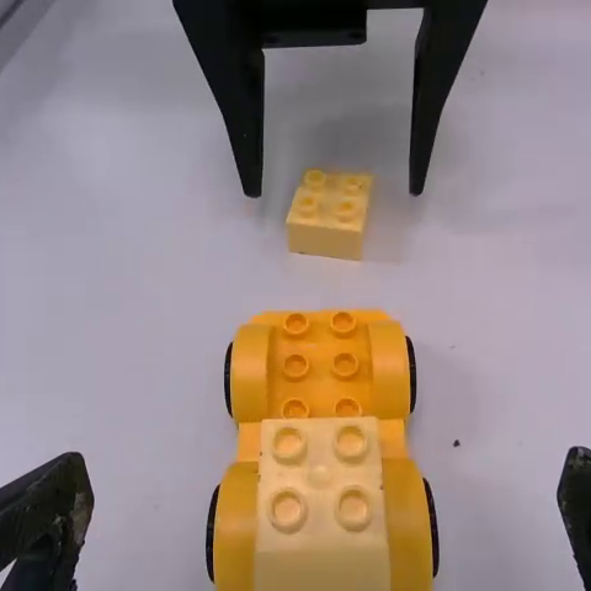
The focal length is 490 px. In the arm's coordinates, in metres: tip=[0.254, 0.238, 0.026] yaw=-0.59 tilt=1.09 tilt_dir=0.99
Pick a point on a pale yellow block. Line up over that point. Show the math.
Pale yellow block: pixel (321, 493)
Going straight down, the gripper lands at: (327, 509)
Gap right in the picture ≈ -0.001 m
Gap up in the picture ≈ 0.004 m
Picture right, in the arm's axes = (cos(yaw), sin(yaw)) = (cos(-0.59), sin(-0.59)) = (0.831, -0.556)
Picture up, in the arm's axes = (-sin(yaw), cos(yaw)) = (0.556, 0.831)
Move = gap right · picture right + gap up · picture up = -0.001 · (0.831, -0.556) + 0.004 · (0.556, 0.831) = (0.001, 0.004) m
Target = tip + move = (0.254, 0.238) + (0.001, 0.004) = (0.255, 0.242) m
Length of the move = √(0.001² + 0.004²) = 0.004 m
Lined up to begin with (within 0.02 m)? 0.004 < 0.02, so yes
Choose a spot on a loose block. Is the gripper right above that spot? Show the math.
Loose block: pixel (330, 216)
Going straight down, the gripper lands at: (327, 509)
Gap right in the picture ≈ 0.001 m
Gap up in the picture ≈ 0.117 m
Picture right, in the arm's axes = (cos(yaw), sin(yaw)) = (cos(-0.59), sin(-0.59)) = (0.831, -0.556)
Picture up, in the arm's axes = (-sin(yaw), cos(yaw)) = (0.556, 0.831)
Move = gap right · picture right + gap up · picture up = 0.001 · (0.831, -0.556) + 0.117 · (0.556, 0.831) = (0.066, 0.097) m
Target = tip + move = (0.254, 0.238) + (0.066, 0.097) = (0.320, 0.335) m
Length of the move = √(0.066² + 0.097²) = 0.117 m
Lined up (within 0.02 m)? 0.117 ≥ 0.02, so no
